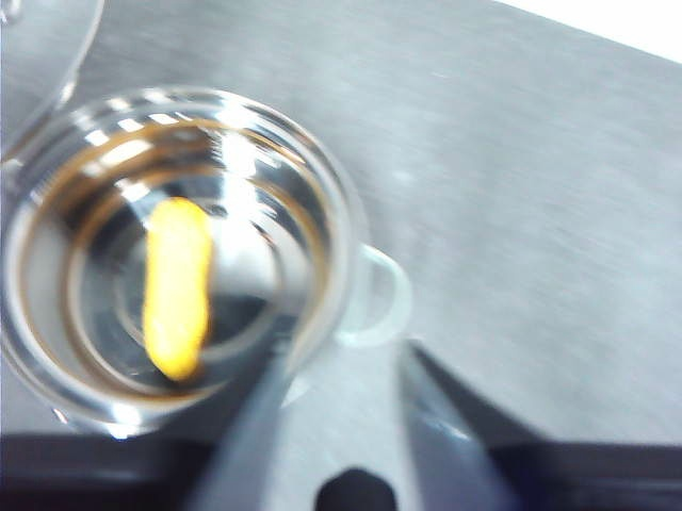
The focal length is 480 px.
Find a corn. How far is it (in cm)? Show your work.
Location: (178, 289)
Opposite edges: (172, 380), (181, 198)
Span in the image = √((181 − 172)² + (380 − 198)²) = 182 px
Physical span ≈ 13.8 cm
Depth = focal length × physical span / span in the image = 480 × 13.8 / 182 = 36.4 cm
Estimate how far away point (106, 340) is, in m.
0.36
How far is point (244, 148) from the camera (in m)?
0.38
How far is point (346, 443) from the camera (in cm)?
41.7
